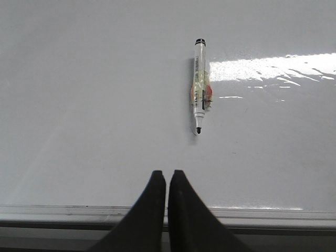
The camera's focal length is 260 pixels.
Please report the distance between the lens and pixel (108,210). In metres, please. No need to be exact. 0.31 m
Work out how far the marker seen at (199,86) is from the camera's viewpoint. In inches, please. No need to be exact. 14 in
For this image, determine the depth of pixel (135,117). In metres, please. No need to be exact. 0.36 m
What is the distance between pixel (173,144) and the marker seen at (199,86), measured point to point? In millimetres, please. 85 mm
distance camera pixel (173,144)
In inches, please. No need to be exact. 13 in
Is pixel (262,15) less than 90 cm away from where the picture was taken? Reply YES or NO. YES
